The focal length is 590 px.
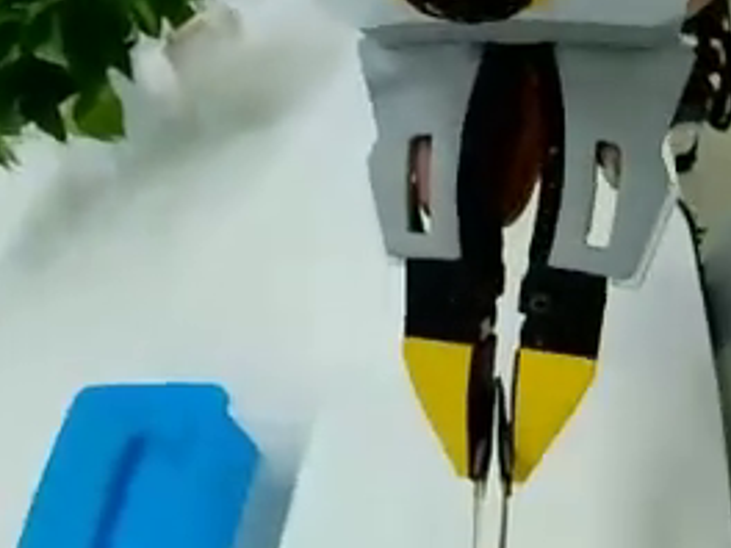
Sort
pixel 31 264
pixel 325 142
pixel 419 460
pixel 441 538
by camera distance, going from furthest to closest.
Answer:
pixel 31 264 > pixel 325 142 > pixel 419 460 > pixel 441 538

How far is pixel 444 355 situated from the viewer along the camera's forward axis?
0.155 meters

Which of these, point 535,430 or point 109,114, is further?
point 109,114

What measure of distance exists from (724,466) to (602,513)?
2.53 inches

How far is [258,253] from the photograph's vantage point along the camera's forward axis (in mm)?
446

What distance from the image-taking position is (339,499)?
0.276 m

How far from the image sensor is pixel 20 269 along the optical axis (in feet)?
2.001

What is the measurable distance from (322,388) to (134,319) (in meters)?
0.200

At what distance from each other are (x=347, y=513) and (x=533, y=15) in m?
0.239

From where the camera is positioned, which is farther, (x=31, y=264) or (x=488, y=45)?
(x=31, y=264)

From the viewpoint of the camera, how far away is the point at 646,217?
0.128 metres

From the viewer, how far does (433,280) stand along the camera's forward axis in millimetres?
154

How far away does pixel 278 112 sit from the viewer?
2.062 ft

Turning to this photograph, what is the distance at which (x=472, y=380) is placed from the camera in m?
0.155

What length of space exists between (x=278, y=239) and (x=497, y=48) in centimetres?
32.7

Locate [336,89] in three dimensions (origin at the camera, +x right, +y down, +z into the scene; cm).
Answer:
(-3.8, -20.4, 62.4)

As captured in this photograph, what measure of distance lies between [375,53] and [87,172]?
27.53 inches

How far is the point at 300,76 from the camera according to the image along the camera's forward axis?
0.691 metres

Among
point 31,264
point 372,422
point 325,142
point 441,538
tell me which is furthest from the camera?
point 31,264

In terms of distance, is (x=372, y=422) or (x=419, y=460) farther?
(x=372, y=422)

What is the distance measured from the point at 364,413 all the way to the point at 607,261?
0.201m

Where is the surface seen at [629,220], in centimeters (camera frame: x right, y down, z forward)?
(6.2, -1.5, 12.9)

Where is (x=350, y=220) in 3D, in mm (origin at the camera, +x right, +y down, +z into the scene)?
(-12, -40, 437)
